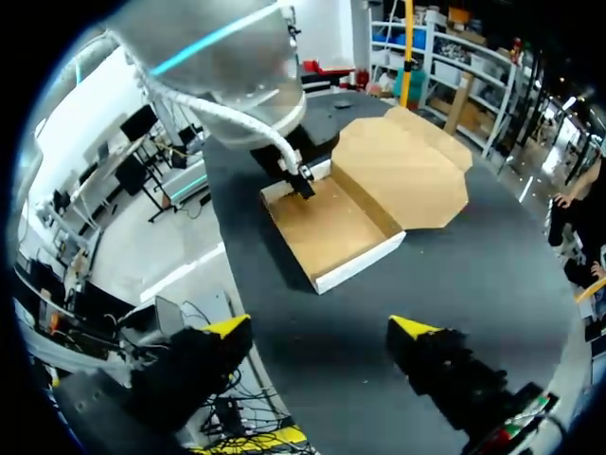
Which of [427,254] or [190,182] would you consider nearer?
[427,254]

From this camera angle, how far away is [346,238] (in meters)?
0.304

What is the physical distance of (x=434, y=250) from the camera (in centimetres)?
28.3

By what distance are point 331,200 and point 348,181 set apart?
4.6cm

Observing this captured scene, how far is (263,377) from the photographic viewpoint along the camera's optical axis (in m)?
0.773

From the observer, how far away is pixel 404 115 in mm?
293

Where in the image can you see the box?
(328, 227)

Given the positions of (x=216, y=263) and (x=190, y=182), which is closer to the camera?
(x=216, y=263)

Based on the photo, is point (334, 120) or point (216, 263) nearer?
point (334, 120)

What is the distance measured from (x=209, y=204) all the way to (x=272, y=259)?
1.489 meters

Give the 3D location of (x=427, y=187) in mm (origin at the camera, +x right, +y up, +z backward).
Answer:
(162, 82, -250)

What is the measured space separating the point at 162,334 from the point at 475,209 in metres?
1.229

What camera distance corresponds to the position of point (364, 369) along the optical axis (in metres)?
0.207

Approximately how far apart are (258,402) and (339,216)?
904mm

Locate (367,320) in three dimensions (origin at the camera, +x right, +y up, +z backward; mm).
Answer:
(66, -101, -240)

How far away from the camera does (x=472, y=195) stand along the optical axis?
34.2 centimetres

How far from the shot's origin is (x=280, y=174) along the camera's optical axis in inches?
9.43

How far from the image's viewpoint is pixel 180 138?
4.412ft
